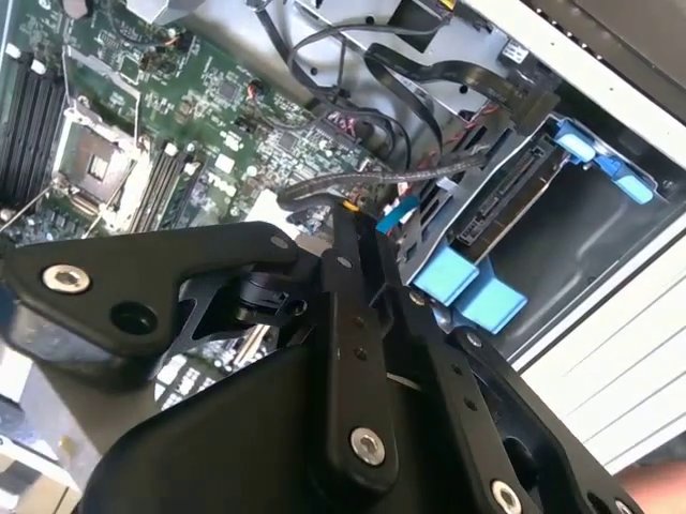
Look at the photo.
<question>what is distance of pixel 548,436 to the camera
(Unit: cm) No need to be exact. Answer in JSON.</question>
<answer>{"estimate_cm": 9}</answer>
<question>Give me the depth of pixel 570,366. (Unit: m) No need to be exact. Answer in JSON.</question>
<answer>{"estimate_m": 0.40}</answer>
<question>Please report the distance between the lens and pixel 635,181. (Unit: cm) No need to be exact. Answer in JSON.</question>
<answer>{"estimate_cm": 17}</answer>
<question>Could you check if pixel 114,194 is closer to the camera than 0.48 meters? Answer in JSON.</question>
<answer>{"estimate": true}</answer>
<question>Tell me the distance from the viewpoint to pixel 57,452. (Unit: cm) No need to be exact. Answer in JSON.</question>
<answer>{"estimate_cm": 6}</answer>
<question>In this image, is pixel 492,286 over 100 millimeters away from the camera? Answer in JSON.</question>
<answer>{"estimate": true}</answer>
